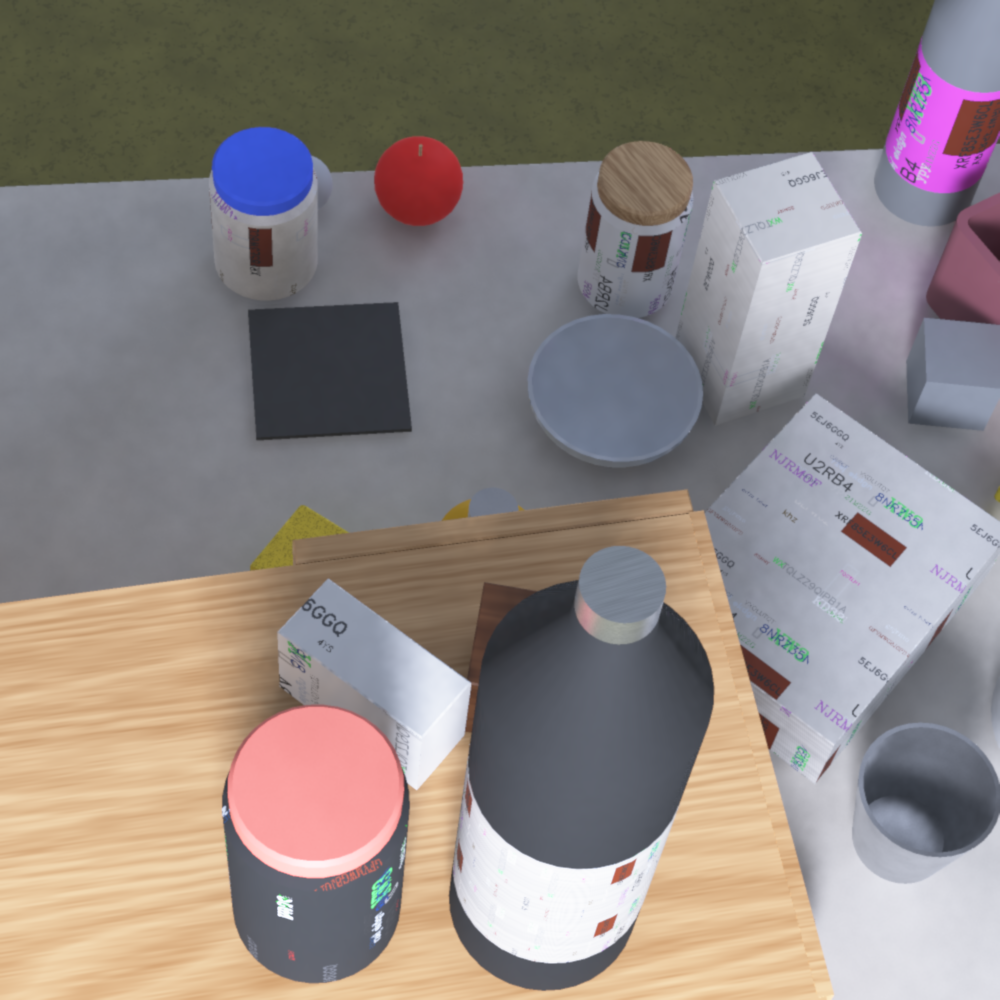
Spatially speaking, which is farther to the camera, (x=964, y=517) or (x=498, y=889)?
(x=964, y=517)

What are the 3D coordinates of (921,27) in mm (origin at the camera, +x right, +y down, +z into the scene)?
(496, -556, 2531)

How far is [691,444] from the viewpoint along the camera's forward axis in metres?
1.50

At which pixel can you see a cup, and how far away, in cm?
(922, 801), 136.8 cm

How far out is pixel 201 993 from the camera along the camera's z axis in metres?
0.97

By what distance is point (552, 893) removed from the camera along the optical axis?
34.32 inches

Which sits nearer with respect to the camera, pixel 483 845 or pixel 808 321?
pixel 483 845

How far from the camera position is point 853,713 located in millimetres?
1334

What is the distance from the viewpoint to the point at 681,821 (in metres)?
1.03

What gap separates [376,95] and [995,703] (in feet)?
4.15

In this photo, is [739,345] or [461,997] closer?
[461,997]

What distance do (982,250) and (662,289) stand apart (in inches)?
8.78

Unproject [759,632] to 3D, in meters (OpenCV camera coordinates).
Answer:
(0.164, 0.084, 1.358)

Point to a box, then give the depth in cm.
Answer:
[374,677], 98.7 cm

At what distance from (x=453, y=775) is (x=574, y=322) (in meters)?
0.54

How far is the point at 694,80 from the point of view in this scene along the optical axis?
8.085 feet

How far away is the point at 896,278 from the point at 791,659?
37.0 centimetres

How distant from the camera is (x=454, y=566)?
3.569 ft

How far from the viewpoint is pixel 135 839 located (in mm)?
1003
